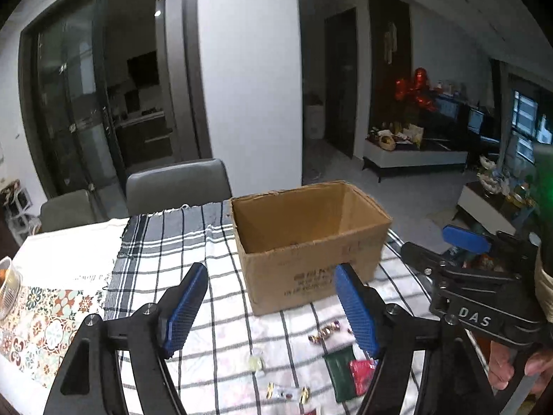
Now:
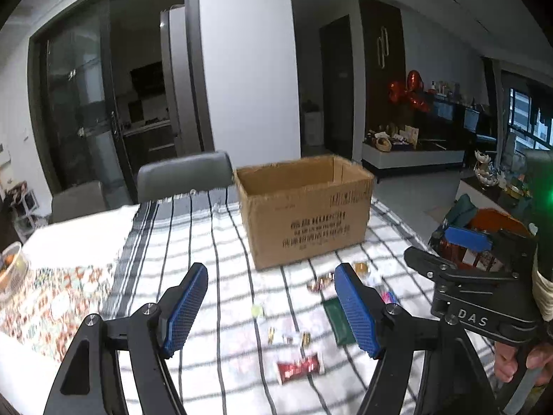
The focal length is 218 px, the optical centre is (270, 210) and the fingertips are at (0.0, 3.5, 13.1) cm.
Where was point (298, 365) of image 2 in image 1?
out of view
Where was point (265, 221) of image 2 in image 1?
[266, 275]
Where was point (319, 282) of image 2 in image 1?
[322, 331]
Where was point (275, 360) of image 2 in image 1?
[274, 414]
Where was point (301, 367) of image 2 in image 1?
out of view
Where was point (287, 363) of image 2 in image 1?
out of view
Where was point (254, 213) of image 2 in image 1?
[254, 269]
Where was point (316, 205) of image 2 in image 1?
[323, 255]
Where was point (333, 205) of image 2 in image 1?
[343, 254]
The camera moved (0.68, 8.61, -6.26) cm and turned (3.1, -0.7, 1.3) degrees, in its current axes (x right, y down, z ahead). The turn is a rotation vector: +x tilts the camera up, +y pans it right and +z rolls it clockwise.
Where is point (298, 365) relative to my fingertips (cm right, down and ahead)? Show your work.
In image 1: out of view, so can't triangulate
Depth by eye ≈ 22.7 cm
Right of the camera ≈ 3.5 cm
Down from the camera ≈ 20.0 cm
From the fingertips = (right, down, depth) − fingertips = (3.5, 20.0, 22.7) − (0.0, 3.5, 13.1) = (3.5, 16.5, 9.6) cm
Would closing now pinch that exact spot? no
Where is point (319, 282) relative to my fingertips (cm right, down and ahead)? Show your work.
In image 1: (322, 331)
Lens distortion: too large to triangulate
Depth by eye ≈ 35.0 cm
Right of the camera ≈ 8.3 cm
Down from the camera ≈ 12.3 cm
From the fingertips = (right, down, depth) − fingertips = (8.3, 12.3, 35.0) − (0.0, 3.5, 13.1) = (8.3, 8.8, 21.9) cm
Would closing now pinch that exact spot? no
